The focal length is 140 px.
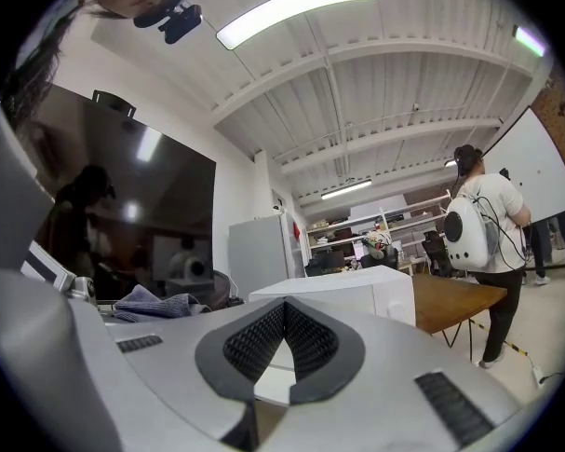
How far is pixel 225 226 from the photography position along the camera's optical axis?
1.31 meters

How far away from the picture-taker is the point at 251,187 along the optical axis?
1.93m

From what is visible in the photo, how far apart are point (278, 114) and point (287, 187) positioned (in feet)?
4.35

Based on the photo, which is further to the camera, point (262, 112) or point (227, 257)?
point (262, 112)

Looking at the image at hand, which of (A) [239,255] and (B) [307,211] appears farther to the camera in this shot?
(B) [307,211]

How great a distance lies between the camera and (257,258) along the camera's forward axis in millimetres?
1087

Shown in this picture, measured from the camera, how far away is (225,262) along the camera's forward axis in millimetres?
1203

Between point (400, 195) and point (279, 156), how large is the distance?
404.4 centimetres

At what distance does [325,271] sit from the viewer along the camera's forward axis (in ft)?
9.96

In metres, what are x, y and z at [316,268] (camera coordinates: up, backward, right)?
(-0.831, -2.605, 0.663)

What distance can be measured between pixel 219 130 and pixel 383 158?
10.856ft

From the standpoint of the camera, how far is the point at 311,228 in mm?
3610

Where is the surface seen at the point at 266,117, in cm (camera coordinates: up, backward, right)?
(145.0, -159.8, -22.0)

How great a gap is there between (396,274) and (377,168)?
3659 millimetres

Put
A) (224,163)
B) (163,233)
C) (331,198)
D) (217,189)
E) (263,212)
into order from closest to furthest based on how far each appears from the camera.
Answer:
(163,233) < (217,189) < (224,163) < (263,212) < (331,198)

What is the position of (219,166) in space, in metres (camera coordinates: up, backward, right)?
(0.649, -1.390, -0.694)

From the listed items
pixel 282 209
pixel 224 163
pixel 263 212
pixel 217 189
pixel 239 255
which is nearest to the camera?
pixel 239 255

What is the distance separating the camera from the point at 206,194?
65.8 cm

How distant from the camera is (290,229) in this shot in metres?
1.14

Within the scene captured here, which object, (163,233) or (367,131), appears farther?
(367,131)

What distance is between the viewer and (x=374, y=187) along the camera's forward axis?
348.6 cm

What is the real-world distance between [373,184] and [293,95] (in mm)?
3123

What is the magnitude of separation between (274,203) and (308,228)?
1930 millimetres
